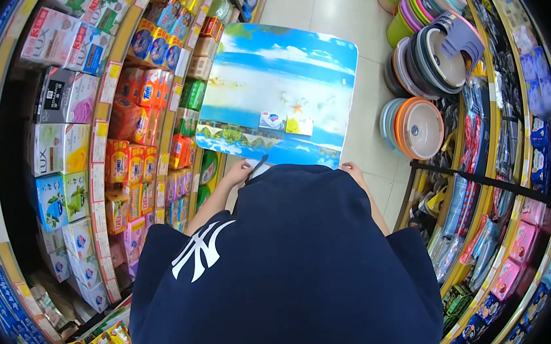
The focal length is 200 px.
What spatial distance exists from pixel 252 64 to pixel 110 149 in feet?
2.009

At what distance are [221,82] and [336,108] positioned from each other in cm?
47.8

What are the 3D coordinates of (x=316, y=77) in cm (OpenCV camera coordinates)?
(16.7, -37.2, 72.1)

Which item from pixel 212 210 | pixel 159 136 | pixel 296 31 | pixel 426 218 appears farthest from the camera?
pixel 426 218

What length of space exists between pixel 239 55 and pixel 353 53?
0.480 m

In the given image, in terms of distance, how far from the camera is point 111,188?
0.417 m

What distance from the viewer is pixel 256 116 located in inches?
29.96

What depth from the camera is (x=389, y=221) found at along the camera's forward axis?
4.133 ft

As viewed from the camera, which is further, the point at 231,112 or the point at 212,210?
the point at 231,112

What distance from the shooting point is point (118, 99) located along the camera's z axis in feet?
1.323

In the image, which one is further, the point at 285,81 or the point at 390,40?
the point at 390,40

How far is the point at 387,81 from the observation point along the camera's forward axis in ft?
3.464

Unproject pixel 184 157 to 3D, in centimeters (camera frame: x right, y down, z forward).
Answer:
(-35.3, -5.8, 72.9)

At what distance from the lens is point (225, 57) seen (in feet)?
2.409

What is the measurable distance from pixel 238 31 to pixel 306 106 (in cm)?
45.8

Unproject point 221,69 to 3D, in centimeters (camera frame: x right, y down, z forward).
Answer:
(-22.2, -43.2, 74.6)

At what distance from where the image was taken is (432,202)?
902 millimetres

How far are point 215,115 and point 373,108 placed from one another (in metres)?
0.954

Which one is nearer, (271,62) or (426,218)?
(271,62)

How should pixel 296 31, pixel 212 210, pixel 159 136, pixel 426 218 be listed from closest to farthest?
1. pixel 212 210
2. pixel 159 136
3. pixel 296 31
4. pixel 426 218

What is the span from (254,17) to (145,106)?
1.044 metres

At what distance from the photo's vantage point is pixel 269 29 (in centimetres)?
70.0

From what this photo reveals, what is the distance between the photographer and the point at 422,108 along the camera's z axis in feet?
3.072
